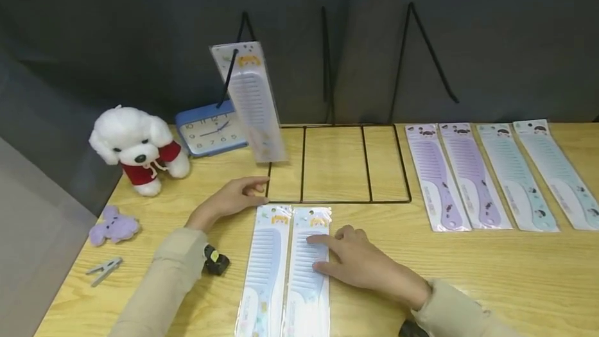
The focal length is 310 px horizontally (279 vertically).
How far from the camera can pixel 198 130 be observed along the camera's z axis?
2.014ft

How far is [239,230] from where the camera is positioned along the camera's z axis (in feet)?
1.748

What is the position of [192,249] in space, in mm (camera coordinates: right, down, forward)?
(-145, 121, 424)

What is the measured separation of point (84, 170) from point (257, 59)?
0.387m

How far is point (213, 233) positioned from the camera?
0.539 metres

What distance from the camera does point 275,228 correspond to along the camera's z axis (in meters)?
0.527

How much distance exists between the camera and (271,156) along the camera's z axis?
0.572 meters

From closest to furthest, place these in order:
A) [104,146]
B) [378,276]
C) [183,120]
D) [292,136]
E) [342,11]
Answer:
[378,276] → [342,11] → [104,146] → [183,120] → [292,136]

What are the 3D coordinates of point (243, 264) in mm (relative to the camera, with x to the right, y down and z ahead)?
(-89, 167, 495)

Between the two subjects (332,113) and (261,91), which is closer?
(261,91)

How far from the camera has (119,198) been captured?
1.978 feet

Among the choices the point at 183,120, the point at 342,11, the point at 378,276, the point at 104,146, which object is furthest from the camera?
the point at 183,120

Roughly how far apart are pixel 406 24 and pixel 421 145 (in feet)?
0.851

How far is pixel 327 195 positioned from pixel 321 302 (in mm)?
197

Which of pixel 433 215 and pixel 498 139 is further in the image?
pixel 498 139

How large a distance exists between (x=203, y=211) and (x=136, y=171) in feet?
0.587

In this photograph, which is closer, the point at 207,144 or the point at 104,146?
the point at 104,146

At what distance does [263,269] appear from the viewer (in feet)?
1.585

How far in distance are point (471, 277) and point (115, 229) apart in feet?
1.855

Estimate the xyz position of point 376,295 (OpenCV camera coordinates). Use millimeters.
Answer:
(108, 197, 443)

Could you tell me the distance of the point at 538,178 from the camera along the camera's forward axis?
551mm

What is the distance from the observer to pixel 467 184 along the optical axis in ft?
1.815

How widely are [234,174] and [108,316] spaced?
319 millimetres
